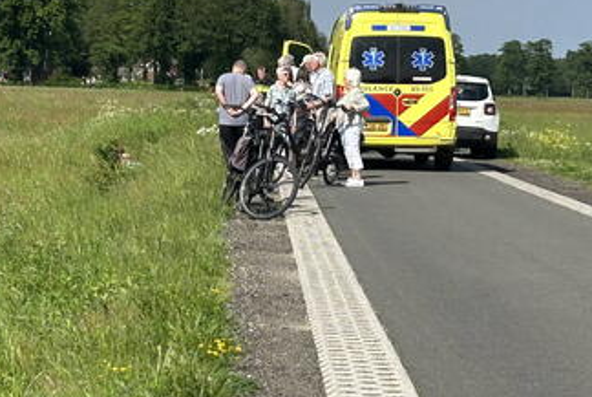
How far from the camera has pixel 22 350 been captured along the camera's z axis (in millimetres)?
7705

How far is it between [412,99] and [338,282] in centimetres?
1342

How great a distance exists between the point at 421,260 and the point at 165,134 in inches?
785

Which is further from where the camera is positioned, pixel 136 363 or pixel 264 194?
pixel 264 194

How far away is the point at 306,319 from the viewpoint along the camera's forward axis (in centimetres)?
895

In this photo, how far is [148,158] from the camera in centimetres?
2294

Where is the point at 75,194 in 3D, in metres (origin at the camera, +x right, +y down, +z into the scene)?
(-2.79, -0.05, 17.05)

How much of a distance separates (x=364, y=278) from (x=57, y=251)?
8.76ft

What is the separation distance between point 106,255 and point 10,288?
1108mm

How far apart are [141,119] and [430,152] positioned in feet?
39.8

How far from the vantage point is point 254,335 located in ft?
26.7

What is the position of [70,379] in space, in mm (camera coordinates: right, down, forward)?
(-1134, 911, 6735)

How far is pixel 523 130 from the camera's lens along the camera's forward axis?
43.7 meters

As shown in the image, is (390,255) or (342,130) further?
(342,130)

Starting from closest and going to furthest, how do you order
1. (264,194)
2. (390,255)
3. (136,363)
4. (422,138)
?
(136,363)
(390,255)
(264,194)
(422,138)

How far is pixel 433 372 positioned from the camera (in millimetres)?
7469

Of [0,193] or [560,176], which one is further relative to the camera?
[560,176]

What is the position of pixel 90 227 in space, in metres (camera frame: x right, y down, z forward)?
(-1.98, 0.28, 12.97)

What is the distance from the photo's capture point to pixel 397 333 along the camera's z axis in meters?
8.55

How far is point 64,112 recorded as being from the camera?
50.3 m

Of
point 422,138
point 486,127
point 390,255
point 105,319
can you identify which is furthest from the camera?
point 486,127

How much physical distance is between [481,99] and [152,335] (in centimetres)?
2258

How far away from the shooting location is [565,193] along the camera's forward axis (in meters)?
20.7
